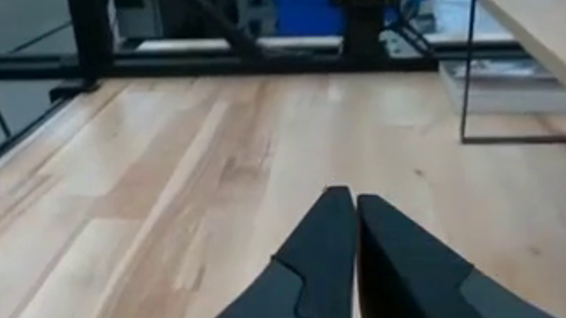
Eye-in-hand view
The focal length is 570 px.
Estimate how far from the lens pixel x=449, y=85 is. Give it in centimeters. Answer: Its depth is about 65.4 cm.
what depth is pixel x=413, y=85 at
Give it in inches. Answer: I'd estimate 26.9 in.
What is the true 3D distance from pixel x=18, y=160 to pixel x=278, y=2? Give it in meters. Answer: Approximately 1.699 m.
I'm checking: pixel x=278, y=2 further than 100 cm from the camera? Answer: yes
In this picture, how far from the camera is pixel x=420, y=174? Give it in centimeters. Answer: About 48.8 cm from the camera.
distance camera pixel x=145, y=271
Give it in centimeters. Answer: Close to 39.4 cm.
